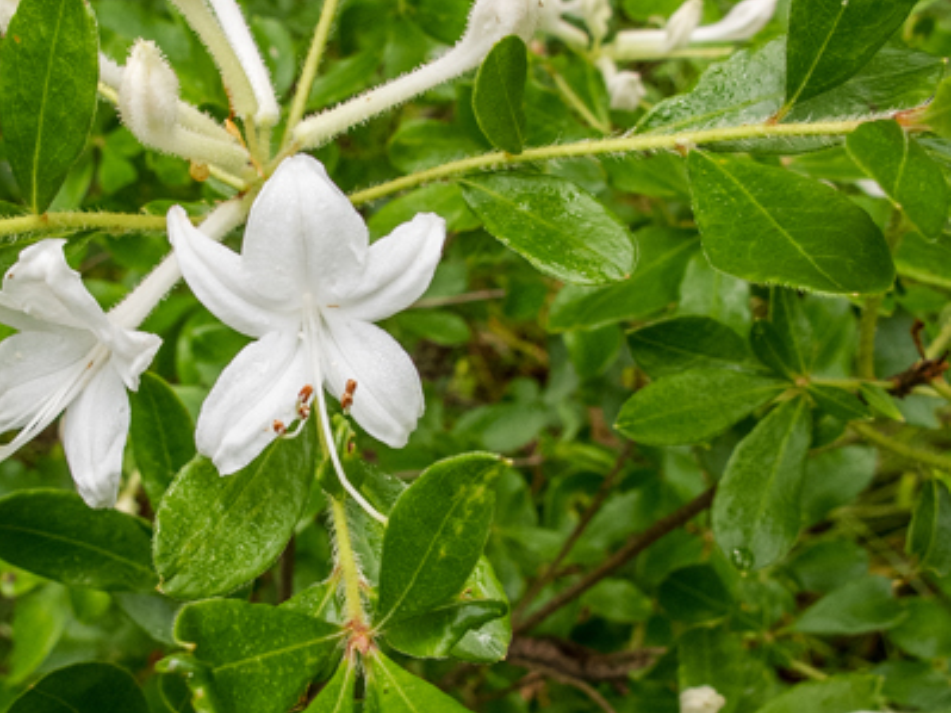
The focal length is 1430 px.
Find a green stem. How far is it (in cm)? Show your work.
Position in the image: (613, 149)
Edge pixels: (351, 196), (861, 120)
Apparent size = √((861 - 351)² + (196 - 120)²) = 516 px
Real size ≈ 7.1 cm
Distance = focal length × real size / apparent size = 1430 × 7.1 / 516 = 19.7 cm
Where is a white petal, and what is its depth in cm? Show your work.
Position in the image: (96, 437)
Edge pixels: (91, 504), (103, 368)
Apparent size = √((103 - 91)² + (504 - 368)²) = 137 px
Real size ≈ 2.0 cm
Distance = focal length × real size / apparent size = 1430 × 2.0 / 137 = 20.9 cm
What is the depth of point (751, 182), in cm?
19.2
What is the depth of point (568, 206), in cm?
20.1
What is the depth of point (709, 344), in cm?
25.8
